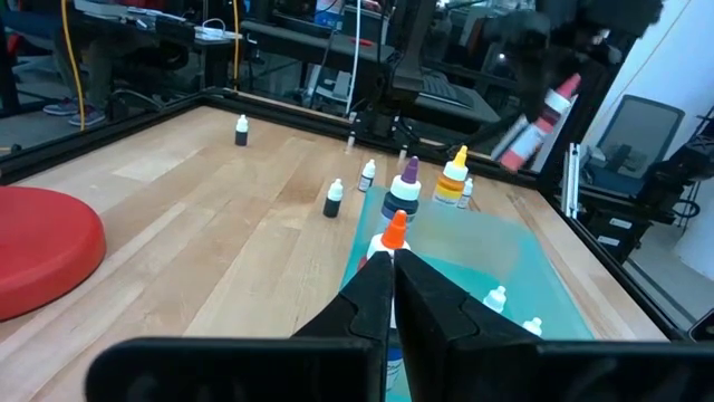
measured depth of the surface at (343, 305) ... 7.0 cm.
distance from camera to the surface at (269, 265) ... 35.2 cm.
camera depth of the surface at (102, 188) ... 39.9 cm.
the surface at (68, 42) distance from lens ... 162.0 cm.
